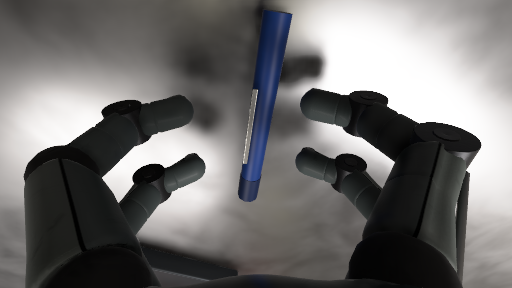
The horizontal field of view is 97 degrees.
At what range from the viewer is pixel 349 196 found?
0.369 ft

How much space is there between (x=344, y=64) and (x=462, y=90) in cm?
7.9

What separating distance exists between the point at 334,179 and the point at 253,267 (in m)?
0.17

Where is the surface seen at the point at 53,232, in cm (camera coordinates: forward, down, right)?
(4.7, 1.8, -4.1)

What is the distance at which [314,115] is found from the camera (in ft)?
0.35

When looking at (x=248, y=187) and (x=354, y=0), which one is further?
(x=248, y=187)

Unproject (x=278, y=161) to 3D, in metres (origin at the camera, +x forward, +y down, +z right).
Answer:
(0.164, 0.013, 0.016)

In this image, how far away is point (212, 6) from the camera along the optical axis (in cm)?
10.9

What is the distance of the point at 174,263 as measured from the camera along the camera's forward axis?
21.6cm

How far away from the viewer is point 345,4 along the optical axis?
0.11m

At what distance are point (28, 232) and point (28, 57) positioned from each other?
0.11 metres

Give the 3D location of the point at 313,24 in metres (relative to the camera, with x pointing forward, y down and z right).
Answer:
(0.115, -0.060, 0.029)

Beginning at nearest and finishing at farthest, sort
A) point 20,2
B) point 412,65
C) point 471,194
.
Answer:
1. point 20,2
2. point 412,65
3. point 471,194

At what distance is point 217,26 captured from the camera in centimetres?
11.3

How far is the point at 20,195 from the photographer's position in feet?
0.56

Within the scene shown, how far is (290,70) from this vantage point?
0.13 metres

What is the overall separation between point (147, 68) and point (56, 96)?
2.24 inches

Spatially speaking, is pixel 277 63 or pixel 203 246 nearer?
pixel 277 63

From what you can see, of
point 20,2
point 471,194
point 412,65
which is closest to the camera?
point 20,2

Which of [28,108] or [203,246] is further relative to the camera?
[203,246]

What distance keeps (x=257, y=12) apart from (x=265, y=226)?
168 mm

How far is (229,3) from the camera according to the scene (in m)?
0.11

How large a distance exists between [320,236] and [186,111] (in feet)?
0.59
